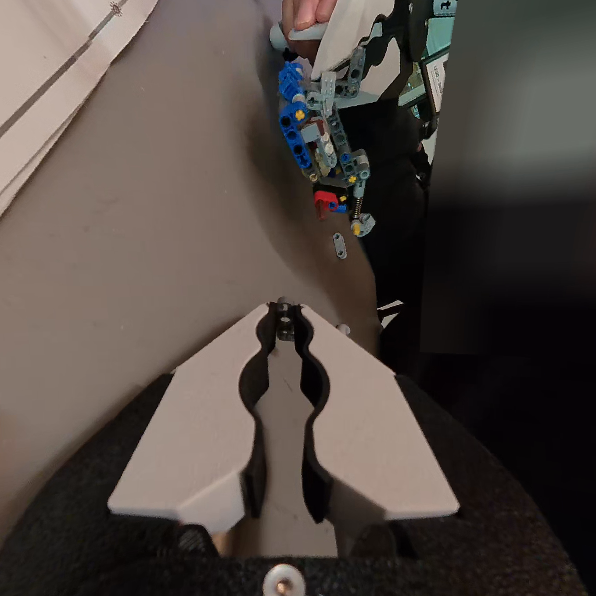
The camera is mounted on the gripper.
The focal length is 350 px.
(1) Compare point (280, 211) with point (243, 328): which one is closer to the camera?
Solution: point (243, 328)
(2) How far is it from point (152, 87) over to point (243, 328)? A rough figure will do.
Solution: about 12 cm
(3) Depth estimate for point (190, 118), please. A rough figure will do.
Solution: about 18 cm
(4) Estimate the extra distance from the camera to point (430, 372) compared with point (265, 323). A rough figure will do.
Solution: about 22 cm
